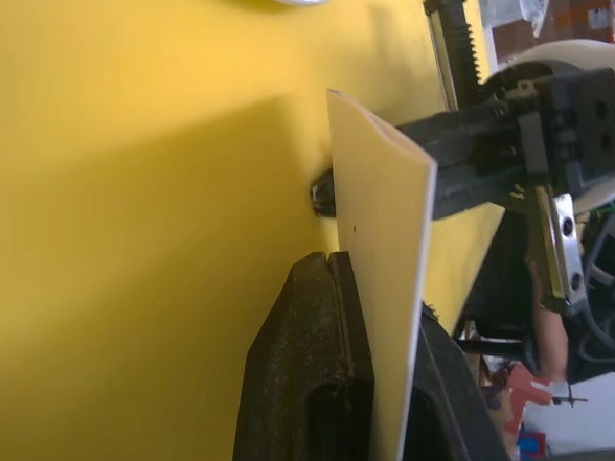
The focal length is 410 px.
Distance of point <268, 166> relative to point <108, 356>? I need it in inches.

2.1 in

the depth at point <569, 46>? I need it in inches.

5.7 in

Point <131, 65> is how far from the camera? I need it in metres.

0.071 m

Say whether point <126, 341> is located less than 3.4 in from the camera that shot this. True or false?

true

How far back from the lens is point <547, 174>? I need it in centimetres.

13.0 cm

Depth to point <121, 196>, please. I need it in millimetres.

67 mm

